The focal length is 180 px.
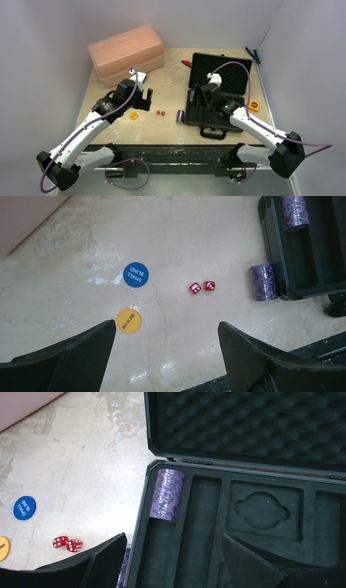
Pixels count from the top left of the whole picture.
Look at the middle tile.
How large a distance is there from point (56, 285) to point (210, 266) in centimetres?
30.6

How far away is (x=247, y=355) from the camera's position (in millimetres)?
89

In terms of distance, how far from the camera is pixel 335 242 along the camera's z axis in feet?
1.041

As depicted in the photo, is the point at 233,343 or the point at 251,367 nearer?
the point at 251,367

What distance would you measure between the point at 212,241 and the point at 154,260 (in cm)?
12.2

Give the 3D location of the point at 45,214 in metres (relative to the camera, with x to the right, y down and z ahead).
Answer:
(-0.242, -0.148, 0.323)

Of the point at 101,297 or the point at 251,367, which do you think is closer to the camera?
the point at 251,367

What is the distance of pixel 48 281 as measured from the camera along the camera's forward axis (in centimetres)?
33.9

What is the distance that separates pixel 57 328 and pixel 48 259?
0.442 ft

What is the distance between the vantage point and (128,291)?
0.345 metres

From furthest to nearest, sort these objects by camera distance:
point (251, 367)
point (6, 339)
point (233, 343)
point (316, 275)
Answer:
point (6, 339), point (316, 275), point (233, 343), point (251, 367)

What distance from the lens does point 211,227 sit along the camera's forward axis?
35.4cm

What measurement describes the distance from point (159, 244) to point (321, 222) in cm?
31.3

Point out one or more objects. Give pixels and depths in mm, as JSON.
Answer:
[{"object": "blue disc", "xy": [135, 274], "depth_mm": 342}, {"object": "orange disc", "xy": [128, 320], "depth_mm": 341}, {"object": "dice", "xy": [210, 286], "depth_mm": 335}]

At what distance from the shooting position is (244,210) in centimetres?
35.7

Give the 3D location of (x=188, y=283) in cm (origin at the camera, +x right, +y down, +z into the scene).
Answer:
(2.6, -2.1, 35.0)

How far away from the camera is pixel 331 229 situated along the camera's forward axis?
32.0cm

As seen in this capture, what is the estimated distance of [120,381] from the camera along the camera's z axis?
1.122 ft
